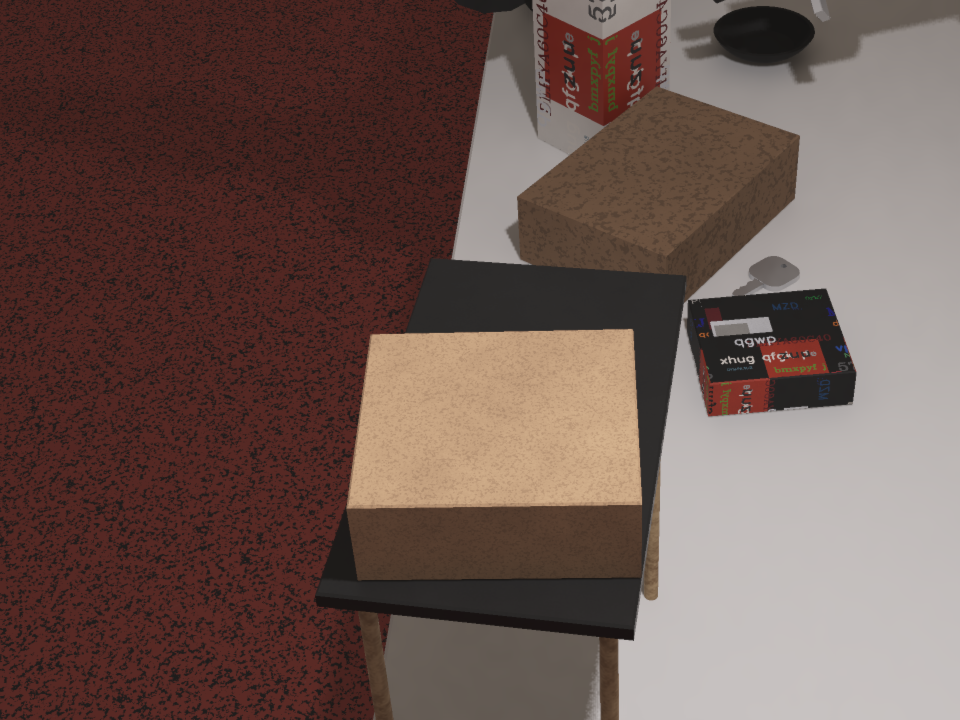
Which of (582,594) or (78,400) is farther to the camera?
(78,400)

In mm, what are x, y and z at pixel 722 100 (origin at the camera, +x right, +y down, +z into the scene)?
(176, -189, 1184)

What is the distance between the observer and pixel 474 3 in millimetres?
1118

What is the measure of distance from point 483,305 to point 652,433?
0.109 meters

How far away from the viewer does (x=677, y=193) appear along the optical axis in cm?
101.1

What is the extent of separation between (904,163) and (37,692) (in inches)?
38.33

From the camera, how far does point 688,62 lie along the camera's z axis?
1.227 meters

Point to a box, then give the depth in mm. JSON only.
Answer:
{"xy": [497, 457], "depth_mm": 583}

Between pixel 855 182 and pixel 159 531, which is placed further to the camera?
pixel 159 531

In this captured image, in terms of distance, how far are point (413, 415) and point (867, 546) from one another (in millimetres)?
344

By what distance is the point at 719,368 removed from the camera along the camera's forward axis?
923mm

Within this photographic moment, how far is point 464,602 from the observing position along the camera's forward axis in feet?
1.915

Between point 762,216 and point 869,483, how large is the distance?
0.774 ft

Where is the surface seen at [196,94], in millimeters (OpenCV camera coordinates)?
(-420, -393, 2411)

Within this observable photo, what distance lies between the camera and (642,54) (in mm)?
1090

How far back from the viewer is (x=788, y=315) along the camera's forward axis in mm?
955

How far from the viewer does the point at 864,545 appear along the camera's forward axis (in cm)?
85.0
